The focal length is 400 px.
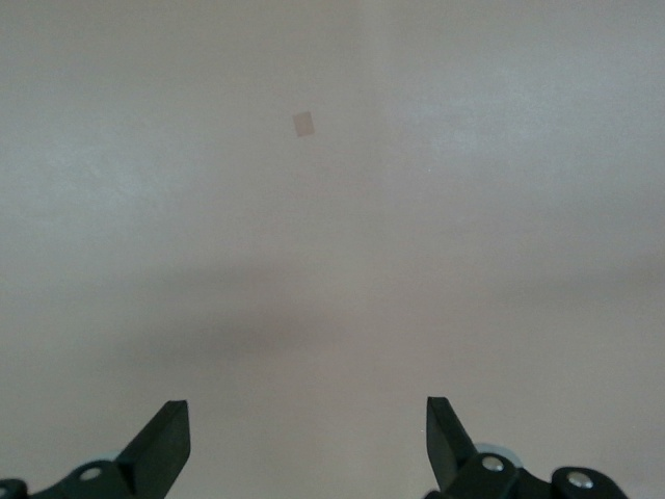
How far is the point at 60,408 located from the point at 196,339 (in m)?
0.247

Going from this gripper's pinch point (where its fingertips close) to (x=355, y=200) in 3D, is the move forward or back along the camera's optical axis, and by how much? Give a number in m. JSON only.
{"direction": "forward", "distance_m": 0.378}

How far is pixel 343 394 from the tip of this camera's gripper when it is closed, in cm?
45.1

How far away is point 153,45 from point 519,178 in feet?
1.668

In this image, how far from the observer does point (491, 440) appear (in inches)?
23.44

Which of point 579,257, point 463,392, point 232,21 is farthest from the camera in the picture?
point 463,392

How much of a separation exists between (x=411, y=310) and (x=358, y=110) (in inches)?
11.00

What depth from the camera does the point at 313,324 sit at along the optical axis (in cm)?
57.5

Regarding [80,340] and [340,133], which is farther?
[80,340]

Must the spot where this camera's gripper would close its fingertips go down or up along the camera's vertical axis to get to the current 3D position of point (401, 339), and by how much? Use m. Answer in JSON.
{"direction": "down", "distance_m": 0.059}

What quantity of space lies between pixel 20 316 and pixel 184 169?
0.335 meters

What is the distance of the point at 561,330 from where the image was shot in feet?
1.845

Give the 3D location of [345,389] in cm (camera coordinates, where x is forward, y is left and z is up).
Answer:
(59.0, -1.4, -19.8)

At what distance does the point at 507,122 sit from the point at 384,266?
24.6cm

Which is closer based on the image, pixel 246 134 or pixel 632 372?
pixel 246 134

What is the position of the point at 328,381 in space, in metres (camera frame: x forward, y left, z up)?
(0.589, 0.010, -0.186)

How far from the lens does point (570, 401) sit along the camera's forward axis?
1.903 feet

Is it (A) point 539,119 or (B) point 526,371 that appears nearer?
(A) point 539,119

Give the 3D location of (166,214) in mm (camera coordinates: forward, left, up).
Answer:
(555, 234, 54)

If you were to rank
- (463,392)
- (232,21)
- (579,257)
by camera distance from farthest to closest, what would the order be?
(463,392) > (579,257) > (232,21)

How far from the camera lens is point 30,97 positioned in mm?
534

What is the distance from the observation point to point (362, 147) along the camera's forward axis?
0.530 metres

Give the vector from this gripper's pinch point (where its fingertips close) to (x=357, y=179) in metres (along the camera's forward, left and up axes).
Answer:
(0.373, -0.040, 0.162)

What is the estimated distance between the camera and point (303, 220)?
54.9cm

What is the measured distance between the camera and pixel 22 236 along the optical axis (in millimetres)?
568

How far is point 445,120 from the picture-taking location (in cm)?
52.0

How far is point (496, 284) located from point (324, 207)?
259 millimetres
